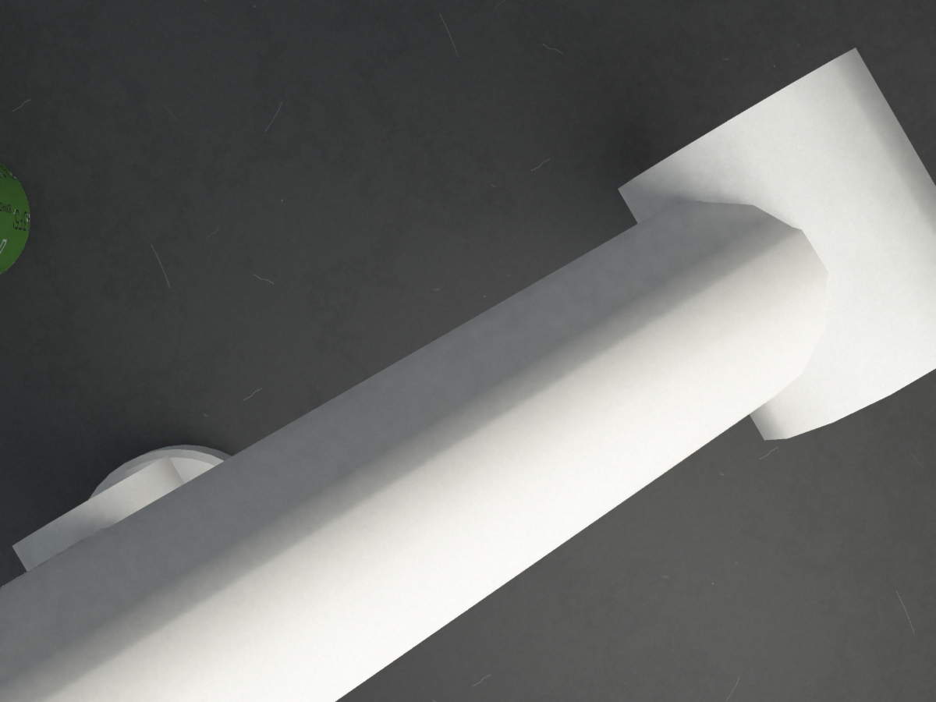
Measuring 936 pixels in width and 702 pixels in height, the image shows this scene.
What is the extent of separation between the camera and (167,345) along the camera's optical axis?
0.859 meters

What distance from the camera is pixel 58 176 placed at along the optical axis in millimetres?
856

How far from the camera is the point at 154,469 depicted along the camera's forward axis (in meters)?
0.717

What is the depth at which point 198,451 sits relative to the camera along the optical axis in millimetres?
831

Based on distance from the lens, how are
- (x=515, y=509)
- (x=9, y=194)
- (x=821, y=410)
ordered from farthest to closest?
(x=9, y=194) → (x=821, y=410) → (x=515, y=509)

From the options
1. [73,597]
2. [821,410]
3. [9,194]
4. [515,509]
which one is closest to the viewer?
[73,597]

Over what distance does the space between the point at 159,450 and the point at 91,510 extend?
136 mm

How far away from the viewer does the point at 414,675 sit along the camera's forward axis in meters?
0.863

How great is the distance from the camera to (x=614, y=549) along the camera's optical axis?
861 mm

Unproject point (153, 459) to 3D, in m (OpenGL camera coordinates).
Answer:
(-0.167, -0.057, -0.826)

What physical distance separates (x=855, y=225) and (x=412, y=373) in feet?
0.453

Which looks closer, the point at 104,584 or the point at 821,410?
the point at 104,584

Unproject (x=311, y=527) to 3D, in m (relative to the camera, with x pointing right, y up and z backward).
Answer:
(-0.036, -0.040, -0.356)

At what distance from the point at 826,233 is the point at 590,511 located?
0.355ft

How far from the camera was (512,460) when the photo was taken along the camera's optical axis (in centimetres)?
38.2

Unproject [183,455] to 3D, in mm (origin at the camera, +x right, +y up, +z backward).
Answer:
(-151, -55, -826)

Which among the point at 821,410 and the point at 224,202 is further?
the point at 224,202

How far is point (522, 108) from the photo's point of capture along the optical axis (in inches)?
33.67

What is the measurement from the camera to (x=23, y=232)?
33.14 inches

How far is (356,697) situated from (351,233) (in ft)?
0.844

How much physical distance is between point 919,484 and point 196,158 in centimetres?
43.8

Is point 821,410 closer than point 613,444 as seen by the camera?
No

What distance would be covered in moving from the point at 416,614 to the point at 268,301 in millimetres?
505
